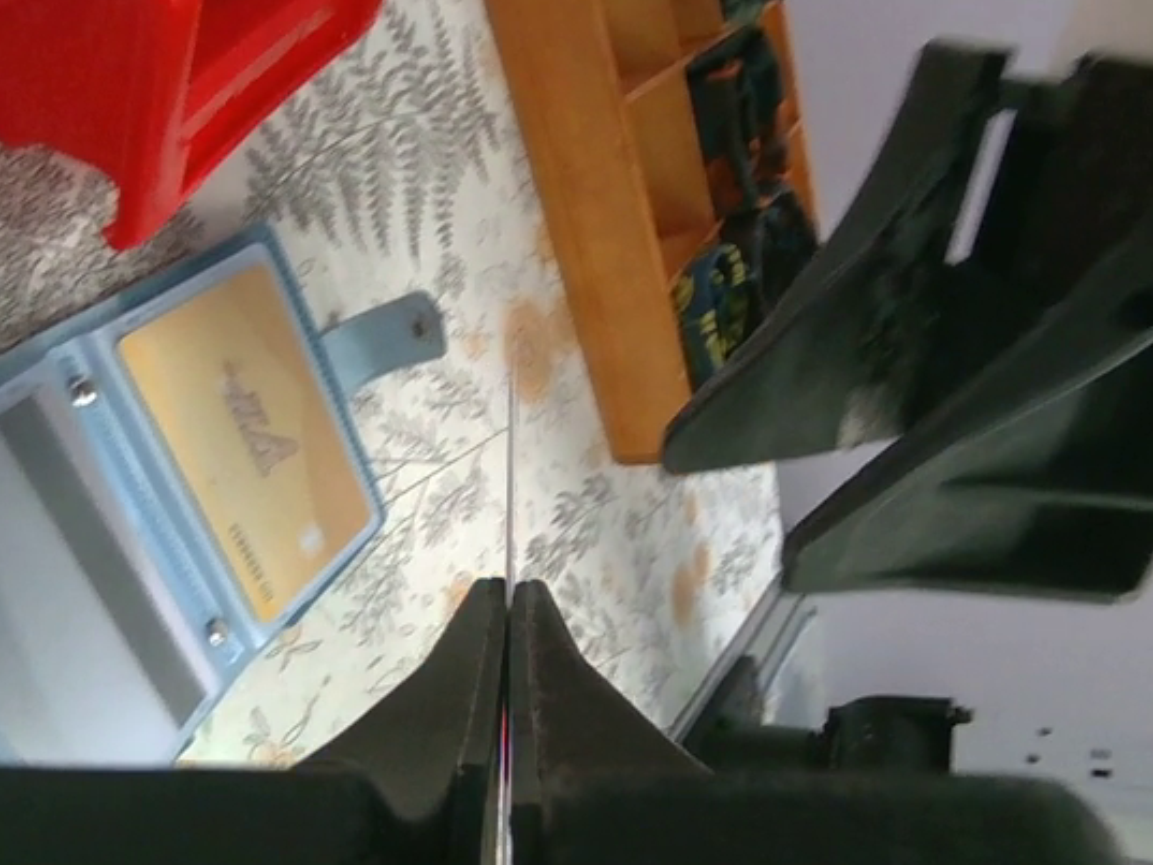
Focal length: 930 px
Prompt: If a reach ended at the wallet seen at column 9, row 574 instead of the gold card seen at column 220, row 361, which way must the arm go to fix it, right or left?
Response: right

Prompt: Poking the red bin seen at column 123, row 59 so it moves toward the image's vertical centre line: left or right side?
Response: left

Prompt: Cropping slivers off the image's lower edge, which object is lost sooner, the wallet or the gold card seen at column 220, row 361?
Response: the wallet

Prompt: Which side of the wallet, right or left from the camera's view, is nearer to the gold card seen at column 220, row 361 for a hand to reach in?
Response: right

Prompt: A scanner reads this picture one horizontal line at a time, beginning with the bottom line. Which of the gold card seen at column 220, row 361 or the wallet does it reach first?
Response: the wallet

